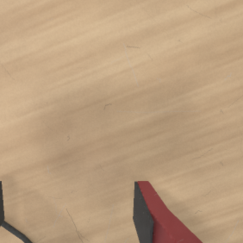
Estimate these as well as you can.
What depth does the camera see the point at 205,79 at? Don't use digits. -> one hundred twenty-eight millimetres
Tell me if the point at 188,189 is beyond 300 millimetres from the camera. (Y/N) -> N
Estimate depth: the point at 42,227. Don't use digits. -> one hundred thirty-four millimetres
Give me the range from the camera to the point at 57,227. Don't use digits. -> one hundred thirty-six millimetres
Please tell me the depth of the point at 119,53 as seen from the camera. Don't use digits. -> one hundred nineteen millimetres
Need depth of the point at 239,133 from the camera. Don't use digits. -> one hundred thirty-seven millimetres
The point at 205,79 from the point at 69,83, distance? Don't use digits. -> sixty-eight millimetres
